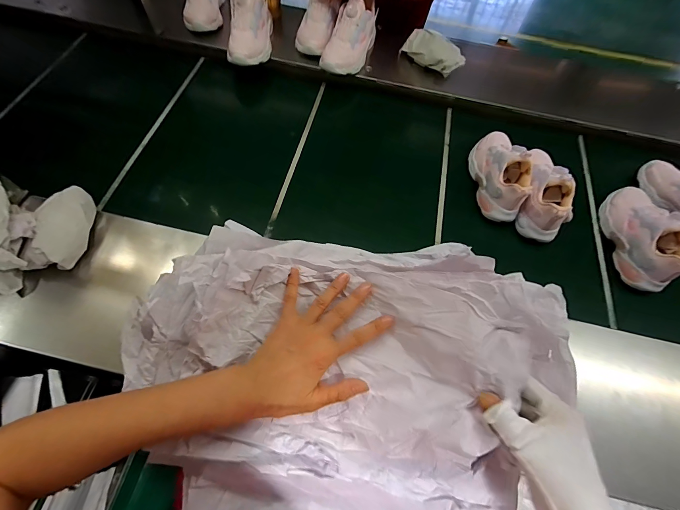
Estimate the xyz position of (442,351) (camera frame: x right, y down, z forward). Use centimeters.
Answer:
(9.7, 9.3, 30.6)

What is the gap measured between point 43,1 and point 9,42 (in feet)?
1.364

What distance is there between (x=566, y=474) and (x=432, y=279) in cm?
18.6

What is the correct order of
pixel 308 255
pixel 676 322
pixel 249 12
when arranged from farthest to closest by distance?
pixel 249 12 > pixel 676 322 > pixel 308 255

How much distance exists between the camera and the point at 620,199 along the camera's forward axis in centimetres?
64.9

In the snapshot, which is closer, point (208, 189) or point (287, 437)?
point (287, 437)

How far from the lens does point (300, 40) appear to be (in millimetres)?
747

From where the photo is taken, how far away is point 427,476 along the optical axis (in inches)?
12.31

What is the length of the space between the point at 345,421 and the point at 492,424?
133 mm

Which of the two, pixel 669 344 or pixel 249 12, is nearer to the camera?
pixel 669 344

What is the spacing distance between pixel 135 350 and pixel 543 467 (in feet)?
1.277

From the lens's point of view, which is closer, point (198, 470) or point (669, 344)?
point (198, 470)

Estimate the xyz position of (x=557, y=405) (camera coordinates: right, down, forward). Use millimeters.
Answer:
(183, 127, 274)

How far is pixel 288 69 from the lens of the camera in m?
0.776

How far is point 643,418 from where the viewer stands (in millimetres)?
478

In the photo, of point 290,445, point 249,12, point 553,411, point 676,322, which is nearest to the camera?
point 553,411

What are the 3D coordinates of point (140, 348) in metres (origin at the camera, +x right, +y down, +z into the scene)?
(-0.212, 0.099, 0.331)

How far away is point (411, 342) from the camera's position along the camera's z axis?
324 millimetres

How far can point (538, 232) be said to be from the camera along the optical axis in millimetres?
587

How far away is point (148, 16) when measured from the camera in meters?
0.733

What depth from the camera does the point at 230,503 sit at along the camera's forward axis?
33.5 centimetres

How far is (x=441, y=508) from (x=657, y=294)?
0.553 meters

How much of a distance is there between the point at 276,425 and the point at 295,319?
10.7cm
